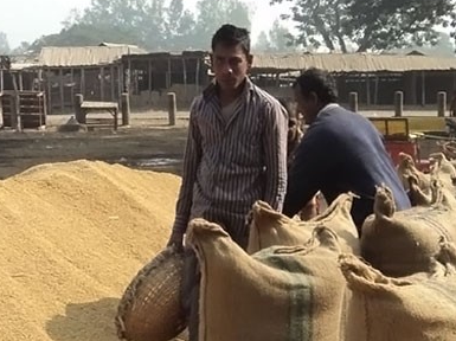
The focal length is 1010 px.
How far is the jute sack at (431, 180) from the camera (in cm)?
506.6
